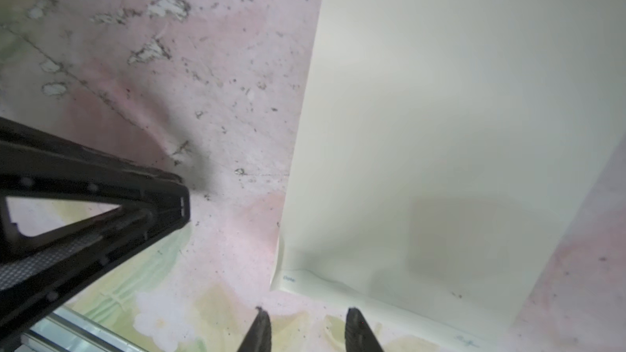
Input: What's the distance between the gripper's fingertips and the cream sheet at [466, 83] in m?
Output: 0.094 m
